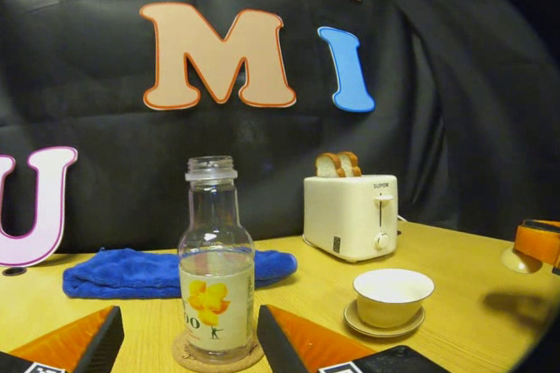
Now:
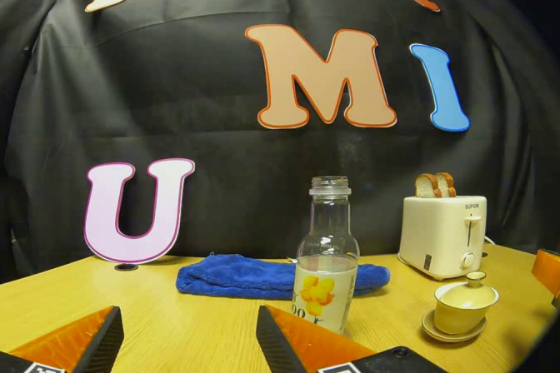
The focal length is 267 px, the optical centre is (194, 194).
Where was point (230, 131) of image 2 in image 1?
[114, 114]
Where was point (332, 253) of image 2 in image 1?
[220, 249]
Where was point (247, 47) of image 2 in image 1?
[141, 25]
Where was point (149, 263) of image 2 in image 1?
[37, 265]
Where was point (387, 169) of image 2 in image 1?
[285, 150]
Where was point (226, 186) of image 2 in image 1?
[110, 175]
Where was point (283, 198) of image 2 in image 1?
[173, 184]
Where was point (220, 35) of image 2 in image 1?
[114, 14]
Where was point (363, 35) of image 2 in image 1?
[269, 15]
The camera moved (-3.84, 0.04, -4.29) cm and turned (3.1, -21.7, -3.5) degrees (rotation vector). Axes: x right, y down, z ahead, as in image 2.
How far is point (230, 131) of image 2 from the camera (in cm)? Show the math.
Match in image 1: (114, 114)
Lens distortion: too large to triangulate
Depth ≈ 66.5 cm
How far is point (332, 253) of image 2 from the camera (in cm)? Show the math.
Match in image 1: (220, 249)
Lens distortion: too large to triangulate
Depth ≈ 21.2 cm
